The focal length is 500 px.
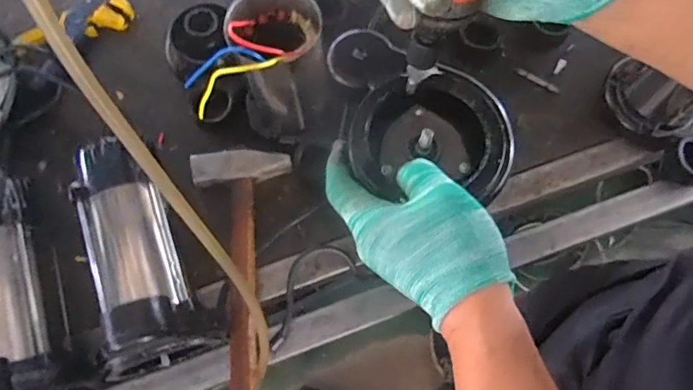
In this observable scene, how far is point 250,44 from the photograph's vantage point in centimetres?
44.6

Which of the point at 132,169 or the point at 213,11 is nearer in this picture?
the point at 132,169

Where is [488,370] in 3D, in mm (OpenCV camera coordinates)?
(78, 97, 281)

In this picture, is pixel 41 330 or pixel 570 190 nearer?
pixel 41 330

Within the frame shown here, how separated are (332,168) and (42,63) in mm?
383

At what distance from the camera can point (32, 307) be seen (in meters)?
0.48

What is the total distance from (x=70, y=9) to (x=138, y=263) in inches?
15.25

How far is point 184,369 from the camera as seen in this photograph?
53.3cm

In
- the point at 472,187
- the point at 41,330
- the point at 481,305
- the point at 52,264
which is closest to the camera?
the point at 481,305

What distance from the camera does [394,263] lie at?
32.2 centimetres

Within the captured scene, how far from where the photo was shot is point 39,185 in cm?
58.7

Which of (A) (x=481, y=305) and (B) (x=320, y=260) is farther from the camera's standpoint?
(B) (x=320, y=260)

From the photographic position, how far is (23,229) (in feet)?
1.64

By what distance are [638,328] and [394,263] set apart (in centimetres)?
20.8

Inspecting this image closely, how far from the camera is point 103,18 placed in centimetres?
64.9

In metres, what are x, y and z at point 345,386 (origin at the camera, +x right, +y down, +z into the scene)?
(-0.003, 0.450, 1.189)

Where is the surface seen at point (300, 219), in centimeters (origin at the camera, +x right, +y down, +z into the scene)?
(-5.3, 2.8, 57.6)

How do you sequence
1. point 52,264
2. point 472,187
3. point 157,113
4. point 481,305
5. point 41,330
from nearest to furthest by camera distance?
point 481,305 < point 472,187 < point 41,330 < point 52,264 < point 157,113

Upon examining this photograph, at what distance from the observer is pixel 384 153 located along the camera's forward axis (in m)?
0.38

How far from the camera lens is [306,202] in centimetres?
58.6

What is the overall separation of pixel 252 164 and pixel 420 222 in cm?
30.7

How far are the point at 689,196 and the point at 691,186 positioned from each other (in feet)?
0.04

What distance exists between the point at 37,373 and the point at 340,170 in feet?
1.06
